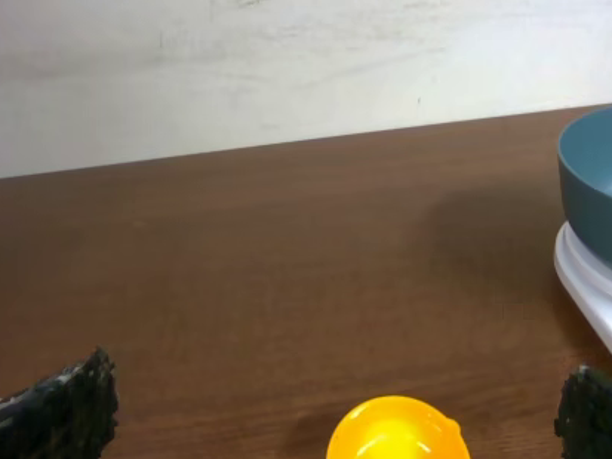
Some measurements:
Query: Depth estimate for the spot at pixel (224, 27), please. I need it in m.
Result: 0.546
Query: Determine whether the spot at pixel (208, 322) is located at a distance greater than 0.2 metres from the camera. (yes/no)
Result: Yes.
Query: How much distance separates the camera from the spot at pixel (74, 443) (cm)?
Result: 8.6
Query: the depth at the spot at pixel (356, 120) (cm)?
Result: 60.3
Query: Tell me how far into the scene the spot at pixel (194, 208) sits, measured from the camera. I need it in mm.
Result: 506
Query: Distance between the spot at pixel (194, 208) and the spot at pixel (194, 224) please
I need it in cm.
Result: 3.5
